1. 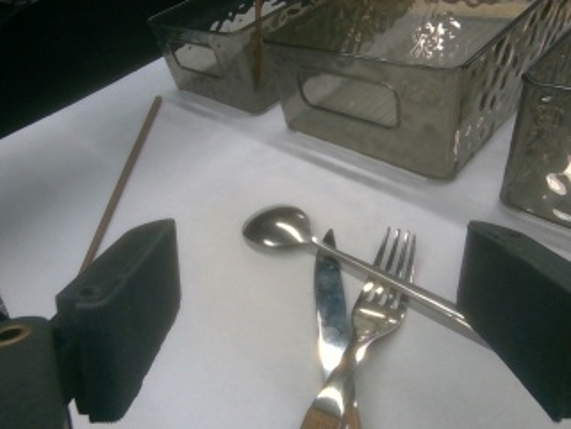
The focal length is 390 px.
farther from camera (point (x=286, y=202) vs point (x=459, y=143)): Point (x=286, y=202).
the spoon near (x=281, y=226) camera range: 10 in.
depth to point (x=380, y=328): 7 in.
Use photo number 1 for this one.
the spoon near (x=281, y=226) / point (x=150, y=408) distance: 5 in.
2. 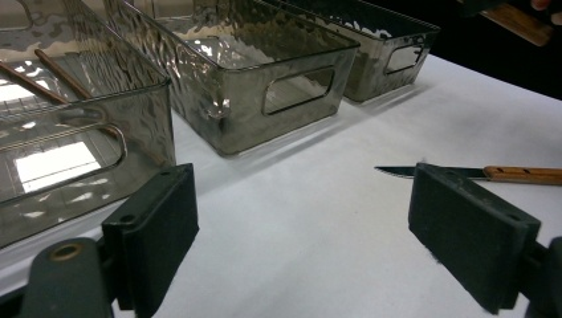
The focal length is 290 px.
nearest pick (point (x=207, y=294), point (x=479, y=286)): Point (x=479, y=286).
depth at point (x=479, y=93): 17 in.
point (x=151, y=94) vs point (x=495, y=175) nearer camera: Point (x=151, y=94).
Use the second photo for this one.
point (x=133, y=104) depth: 6 in.
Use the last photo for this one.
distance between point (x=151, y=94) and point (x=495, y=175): 11 in.
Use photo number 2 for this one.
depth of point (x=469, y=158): 11 in.
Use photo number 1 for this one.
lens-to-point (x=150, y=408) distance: 7 in.
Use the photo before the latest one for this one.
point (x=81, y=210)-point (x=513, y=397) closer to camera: Point (x=513, y=397).
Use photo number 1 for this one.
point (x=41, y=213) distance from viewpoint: 13 in.
